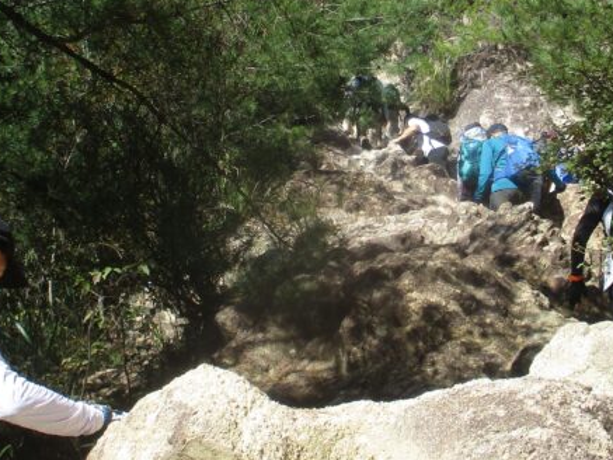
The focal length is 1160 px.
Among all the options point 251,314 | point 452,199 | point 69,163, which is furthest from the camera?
point 452,199

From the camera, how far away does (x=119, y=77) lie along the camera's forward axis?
5.97 m

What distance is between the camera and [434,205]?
964 centimetres

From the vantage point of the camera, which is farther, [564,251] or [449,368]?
[564,251]

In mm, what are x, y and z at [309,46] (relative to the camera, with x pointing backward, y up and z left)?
(-6243, 993, -17)

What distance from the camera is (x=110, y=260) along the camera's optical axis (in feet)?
20.4

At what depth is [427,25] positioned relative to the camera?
6854 mm

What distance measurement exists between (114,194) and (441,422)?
11.3 feet

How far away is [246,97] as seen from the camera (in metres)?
6.19

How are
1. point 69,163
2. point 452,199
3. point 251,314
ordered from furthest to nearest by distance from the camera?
point 452,199
point 251,314
point 69,163

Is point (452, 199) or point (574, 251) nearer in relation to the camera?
point (574, 251)

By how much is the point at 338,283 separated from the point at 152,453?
418cm

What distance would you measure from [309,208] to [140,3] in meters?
1.92

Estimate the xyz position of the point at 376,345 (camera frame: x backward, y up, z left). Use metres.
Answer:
(-6.65, -0.66, -0.41)

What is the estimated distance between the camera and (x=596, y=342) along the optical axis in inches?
192

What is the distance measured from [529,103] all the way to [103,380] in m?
7.72

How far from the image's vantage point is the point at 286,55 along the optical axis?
243 inches

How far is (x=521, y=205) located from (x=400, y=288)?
2072mm

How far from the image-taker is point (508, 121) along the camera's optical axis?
12939mm

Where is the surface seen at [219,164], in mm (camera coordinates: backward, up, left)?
(-6332, 357, 469)

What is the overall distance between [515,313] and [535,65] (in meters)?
1.69

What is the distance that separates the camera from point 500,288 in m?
7.05
